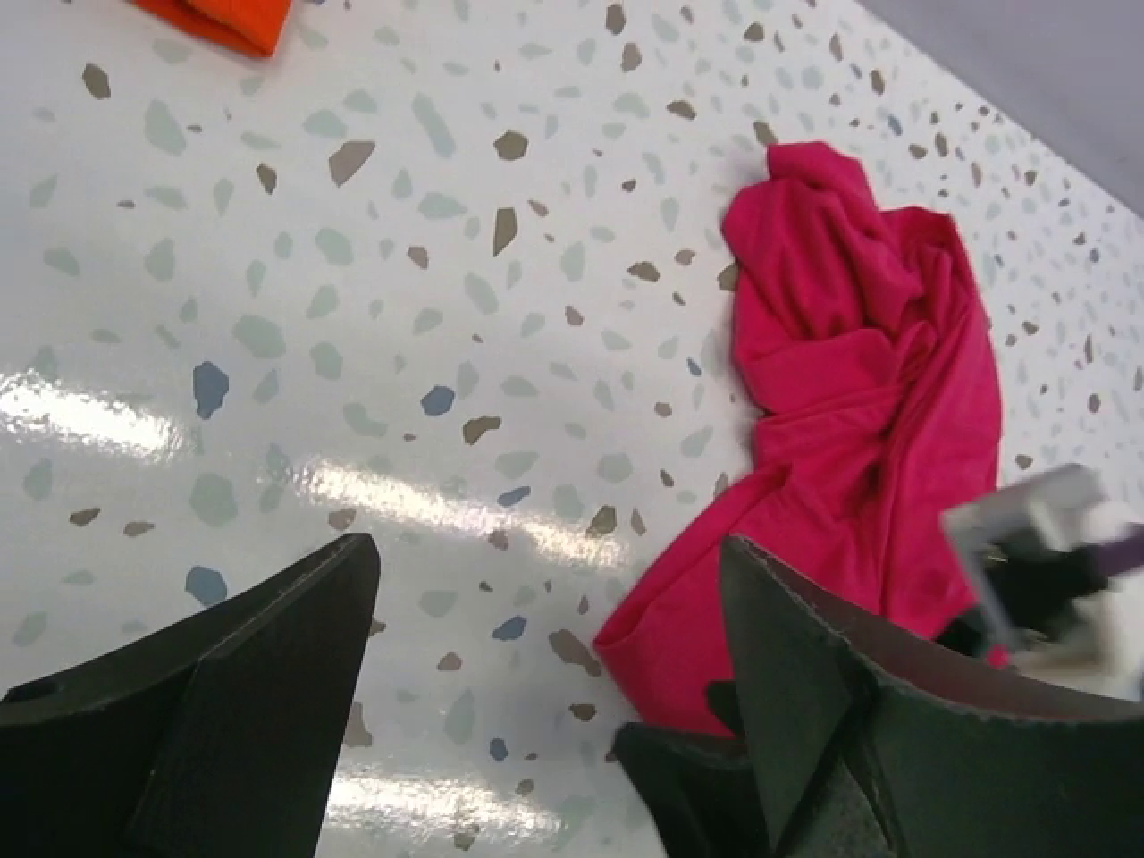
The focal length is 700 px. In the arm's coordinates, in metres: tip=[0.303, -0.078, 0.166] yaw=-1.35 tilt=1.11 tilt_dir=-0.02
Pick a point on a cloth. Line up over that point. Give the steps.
Cloth: pixel (864, 353)
Going straight down, the gripper lands at: (391, 565)
Offset right in the image ≈ 0.242 m
Offset up in the image ≈ 0.117 m
Image right, in the arm's axes = (cos(yaw), sin(yaw)) = (cos(-1.35), sin(-1.35)) = (0.219, -0.976)
Image up, in the arm's axes = (-sin(yaw), cos(yaw)) = (0.976, 0.219)
Move = offset right × image right + offset up × image up = 0.242 × (0.219, -0.976) + 0.117 × (0.976, 0.219) = (0.167, -0.211) m
Goal = tip + move = (0.303, -0.078) + (0.167, -0.211) = (0.470, -0.289) m
Distance to move = √(0.167² + (-0.211)²) = 0.269 m
Lined up before the move (within 0.02 m)? 0.269 ≥ 0.02, so no
